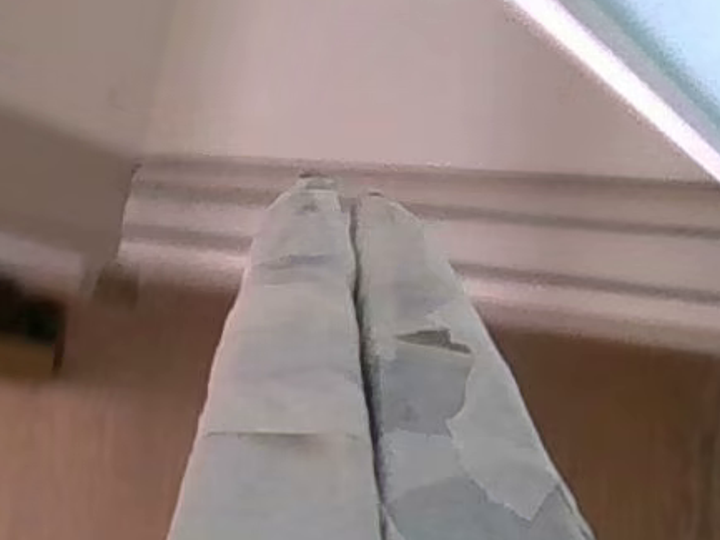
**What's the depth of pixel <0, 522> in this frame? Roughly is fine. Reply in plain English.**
It's about 113cm away.

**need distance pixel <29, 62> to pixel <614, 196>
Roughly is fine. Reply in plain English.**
Roughly 49cm in a straight line.

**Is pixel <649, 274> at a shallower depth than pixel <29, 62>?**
yep

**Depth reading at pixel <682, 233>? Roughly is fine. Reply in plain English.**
It's about 74cm away.

